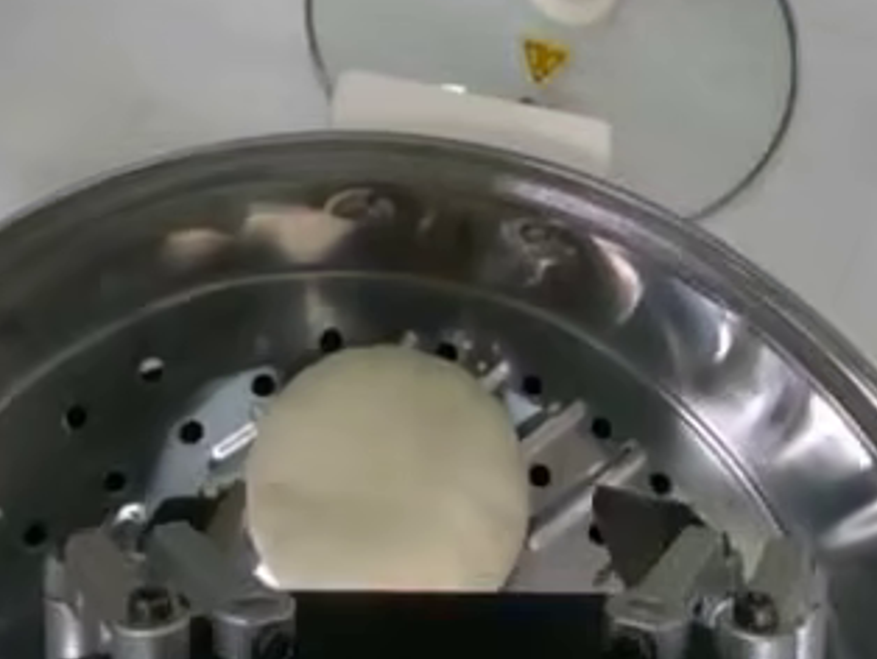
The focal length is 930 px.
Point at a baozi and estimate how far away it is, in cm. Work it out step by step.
Pixel: (384, 476)
Opposite edges: (244, 467), (526, 467)
Span in the image = 526 - 244 = 282 px
Real span: about 7.4 cm
Distance from the camera = focal length * real span / span in the image = 930 * 7.4 / 282 = 24.4 cm
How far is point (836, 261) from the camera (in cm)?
49.2
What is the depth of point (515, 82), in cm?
50.5
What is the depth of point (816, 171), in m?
0.514
